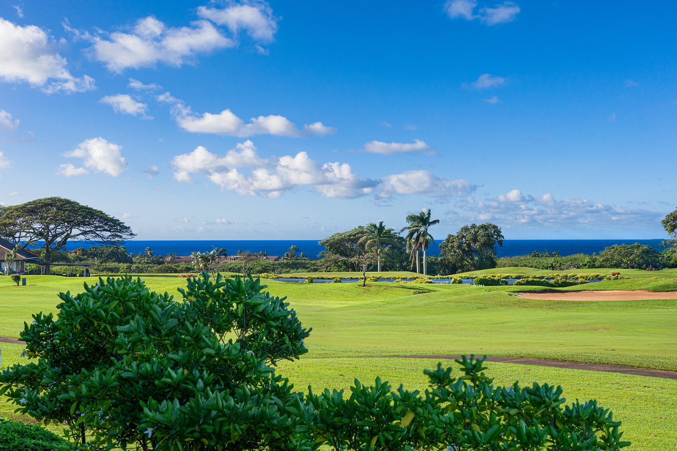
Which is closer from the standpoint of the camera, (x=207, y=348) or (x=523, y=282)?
(x=207, y=348)

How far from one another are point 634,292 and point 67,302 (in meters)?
39.9

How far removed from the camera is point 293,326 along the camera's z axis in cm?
402

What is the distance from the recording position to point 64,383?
4.17 meters

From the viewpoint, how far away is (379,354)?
14.1 meters

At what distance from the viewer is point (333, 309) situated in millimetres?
31922

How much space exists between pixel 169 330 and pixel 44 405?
1613 millimetres

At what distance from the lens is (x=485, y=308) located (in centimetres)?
3016

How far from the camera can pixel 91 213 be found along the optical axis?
2422 inches

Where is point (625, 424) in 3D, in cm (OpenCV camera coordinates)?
(471, 327, 758)

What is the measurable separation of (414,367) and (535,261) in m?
72.0

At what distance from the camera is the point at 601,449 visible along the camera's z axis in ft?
9.05

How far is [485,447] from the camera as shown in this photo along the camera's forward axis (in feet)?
8.80

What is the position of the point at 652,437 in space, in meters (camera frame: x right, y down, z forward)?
(4.79, 3.24, 7.06)

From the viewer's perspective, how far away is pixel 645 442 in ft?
22.6

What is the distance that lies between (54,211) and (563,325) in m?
61.2

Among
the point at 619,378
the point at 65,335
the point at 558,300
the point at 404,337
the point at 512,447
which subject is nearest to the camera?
the point at 512,447

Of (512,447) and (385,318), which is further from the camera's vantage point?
(385,318)

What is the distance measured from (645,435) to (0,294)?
40.9 meters

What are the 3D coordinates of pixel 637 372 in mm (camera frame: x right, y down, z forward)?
(7675, 3771, 11867)

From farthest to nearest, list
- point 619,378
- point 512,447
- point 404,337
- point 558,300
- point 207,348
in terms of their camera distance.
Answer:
point 558,300, point 404,337, point 619,378, point 207,348, point 512,447

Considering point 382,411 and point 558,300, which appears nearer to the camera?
point 382,411

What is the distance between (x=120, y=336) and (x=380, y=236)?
204 feet
